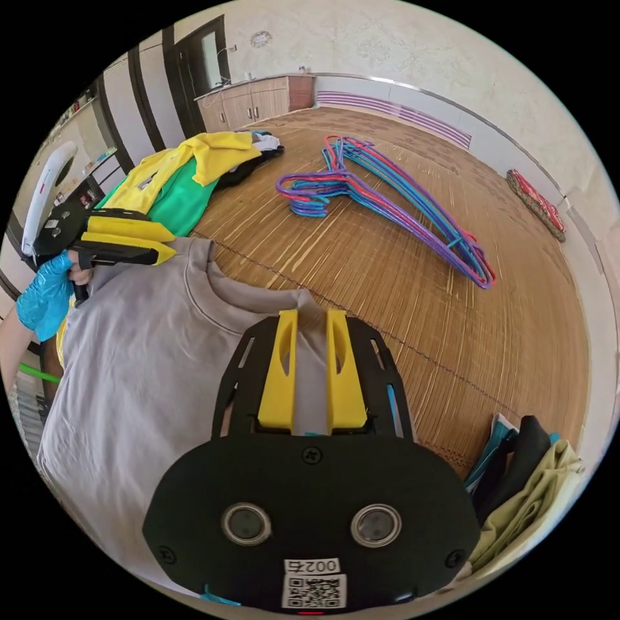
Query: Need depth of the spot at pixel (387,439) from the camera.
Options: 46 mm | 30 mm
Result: 46 mm
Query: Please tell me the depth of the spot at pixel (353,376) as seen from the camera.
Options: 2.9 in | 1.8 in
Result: 2.9 in
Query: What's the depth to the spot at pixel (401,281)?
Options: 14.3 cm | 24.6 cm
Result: 24.6 cm
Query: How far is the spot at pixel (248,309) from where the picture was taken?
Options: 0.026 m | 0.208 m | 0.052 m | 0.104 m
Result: 0.208 m
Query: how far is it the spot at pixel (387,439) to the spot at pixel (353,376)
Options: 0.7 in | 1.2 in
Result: 1.2 in
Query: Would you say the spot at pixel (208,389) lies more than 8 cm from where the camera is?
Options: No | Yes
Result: Yes
